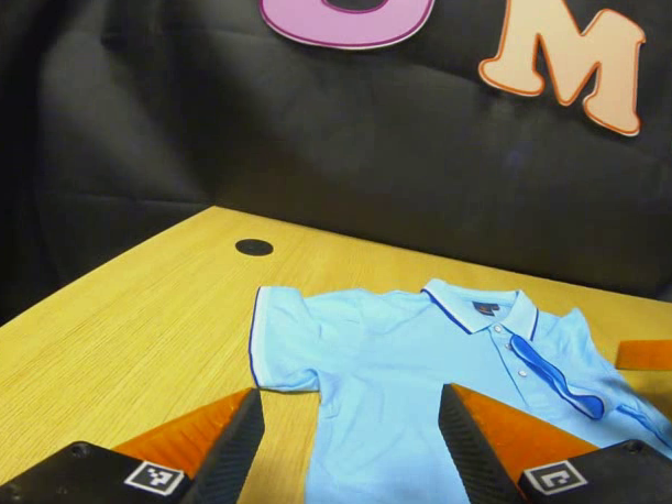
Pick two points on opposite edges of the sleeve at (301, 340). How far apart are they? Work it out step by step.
Real size ≈ 9.0 cm
Opposite edges: (250, 335), (354, 346)
Size in pixels = √((354 − 250)² + (346 − 335)²) = 105 px
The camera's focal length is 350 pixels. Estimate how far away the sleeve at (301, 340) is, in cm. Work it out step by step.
Depth = focal length × real size / size in pixels = 350 × 9.0 / 105 = 30.0 cm
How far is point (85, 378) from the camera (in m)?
0.173
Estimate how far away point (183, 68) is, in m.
0.471
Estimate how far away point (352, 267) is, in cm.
45.7
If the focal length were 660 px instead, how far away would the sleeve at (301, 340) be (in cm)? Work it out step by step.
Depth = focal length × real size / size in pixels = 660 × 9.0 / 105 = 56.6 cm
